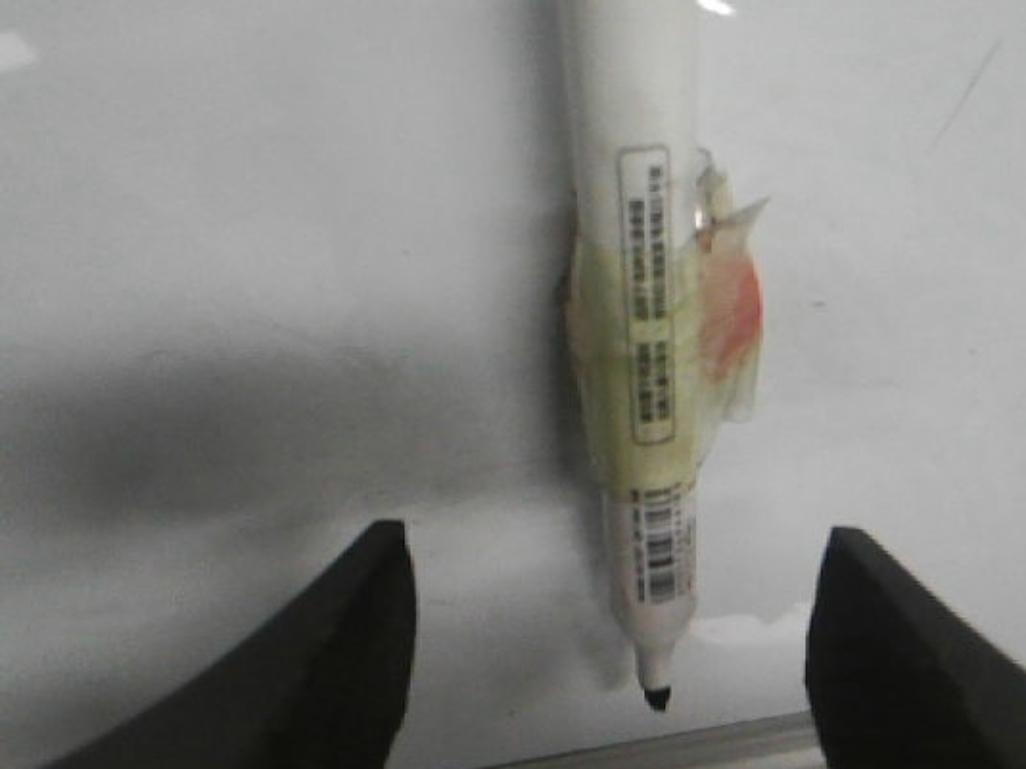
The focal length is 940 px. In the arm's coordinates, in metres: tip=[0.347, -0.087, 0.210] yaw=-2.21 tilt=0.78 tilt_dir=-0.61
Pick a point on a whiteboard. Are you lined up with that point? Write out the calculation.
Whiteboard: pixel (288, 221)
Where the gripper would land if it went straight down: (610, 621)
Offset right in the image ≈ -0.046 m
Offset up in the image ≈ 0.048 m
Image right, in the arm's axes = (cos(yaw), sin(yaw)) = (cos(-2.21), sin(-2.21)) = (-0.597, -0.803)
Image up, in the arm's axes = (-sin(yaw), cos(yaw)) = (0.803, -0.597)
Move = offset right × image right + offset up × image up = -0.046 × (-0.597, -0.803) + 0.048 × (0.803, -0.597) = (0.066, 0.008) m
New position = tip + move = (0.347, -0.087) + (0.066, 0.008) = (0.413, -0.079) m
Distance to move = √(0.066² + 0.008²) = 0.066 m
Lined up (within 0.02 m)? 0.066 ≥ 0.02, so no
